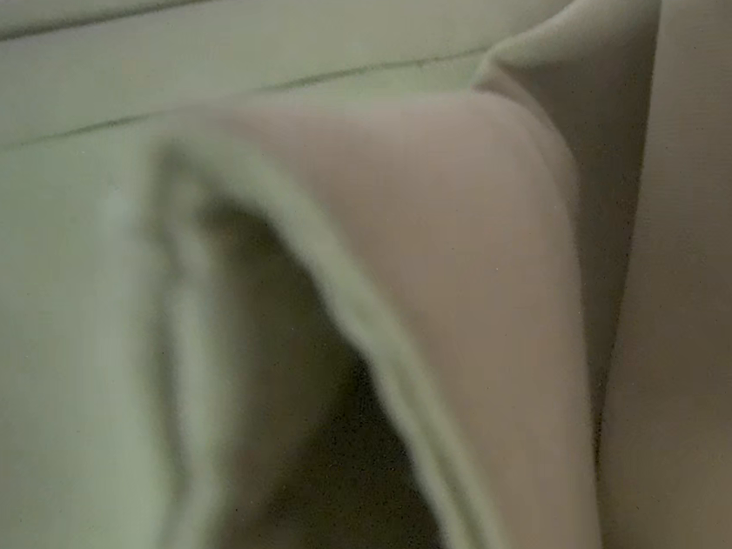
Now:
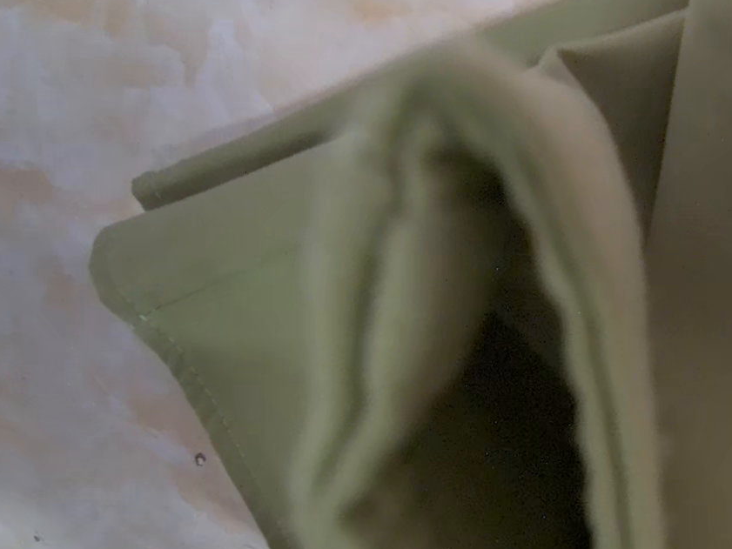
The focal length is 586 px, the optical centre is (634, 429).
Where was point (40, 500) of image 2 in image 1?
out of view
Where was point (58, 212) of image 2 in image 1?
out of view
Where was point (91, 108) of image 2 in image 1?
out of view
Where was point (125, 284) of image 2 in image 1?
out of view
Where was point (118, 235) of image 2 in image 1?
out of view
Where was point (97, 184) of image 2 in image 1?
out of view
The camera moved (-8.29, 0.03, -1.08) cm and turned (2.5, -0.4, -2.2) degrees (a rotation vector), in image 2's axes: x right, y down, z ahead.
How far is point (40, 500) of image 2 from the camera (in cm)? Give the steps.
Same point in image 1: out of view, so can't triangulate
Depth by eye ~ 19.2 cm
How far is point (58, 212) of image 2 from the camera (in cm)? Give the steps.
Same point in image 1: out of view, so can't triangulate
Depth by eye ~ 18.2 cm
